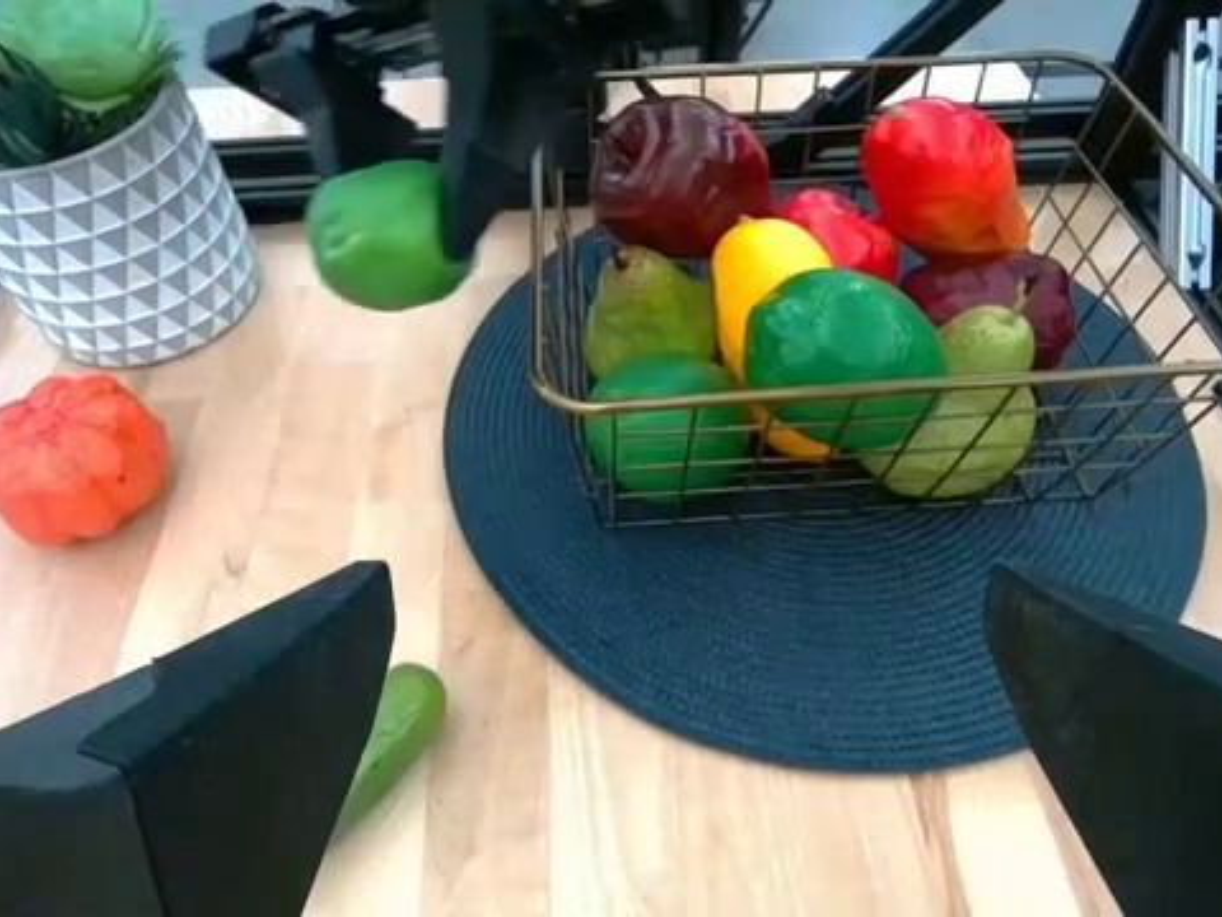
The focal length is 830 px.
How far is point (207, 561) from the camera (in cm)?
38.6
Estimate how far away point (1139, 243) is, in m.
0.512
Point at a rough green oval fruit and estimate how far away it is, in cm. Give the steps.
Position in the image: (388, 268)
Edges: (361, 170), (406, 306)
Size in pixels = √((406 - 361)² + (306 - 170)²) = 143 px
Real size ≈ 4.4 cm
Distance = focal length · real size / size in pixels = 830 · 4.4 / 143 = 25.5 cm
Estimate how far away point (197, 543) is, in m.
0.393
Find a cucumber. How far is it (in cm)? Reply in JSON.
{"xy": [411, 714], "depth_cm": 30.7}
